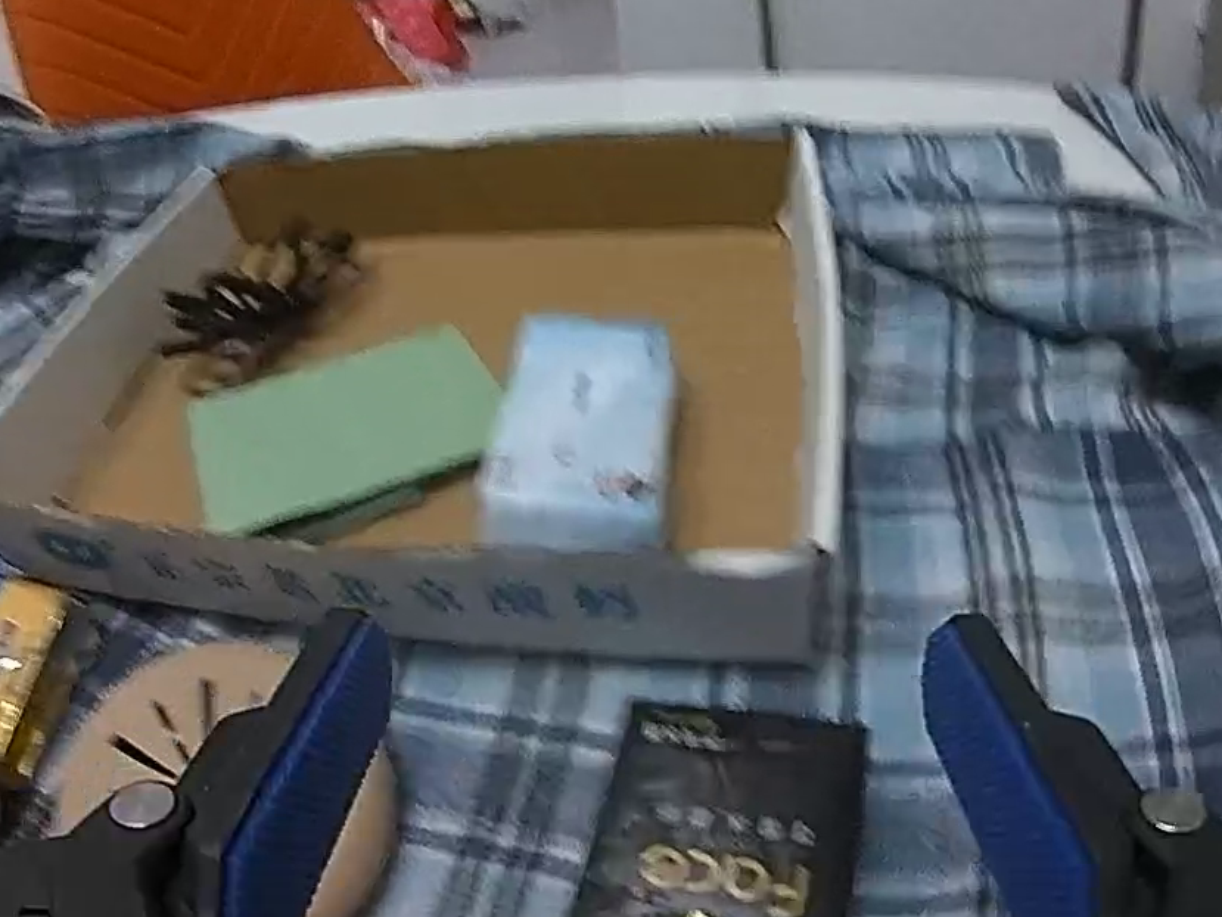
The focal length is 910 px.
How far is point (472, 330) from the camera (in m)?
0.297
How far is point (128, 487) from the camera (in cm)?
25.3
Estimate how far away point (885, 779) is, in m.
0.170
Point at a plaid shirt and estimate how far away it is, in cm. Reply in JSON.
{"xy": [1163, 435], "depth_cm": 23.2}
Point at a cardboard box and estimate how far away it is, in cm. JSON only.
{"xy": [705, 236], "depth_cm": 32.6}
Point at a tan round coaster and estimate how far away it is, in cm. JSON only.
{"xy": [148, 729], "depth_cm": 17.1}
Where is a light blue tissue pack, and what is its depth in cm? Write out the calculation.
Location: (574, 475)
Edges: (494, 427), (669, 442)
Size in pixels = sqrt((669 - 494)**2 + (442 - 427)**2) = 176 px
Real size ~ 4.2 cm
Distance from the camera = focal length * real size / size in pixels = 910 * 4.2 / 176 = 21.7 cm
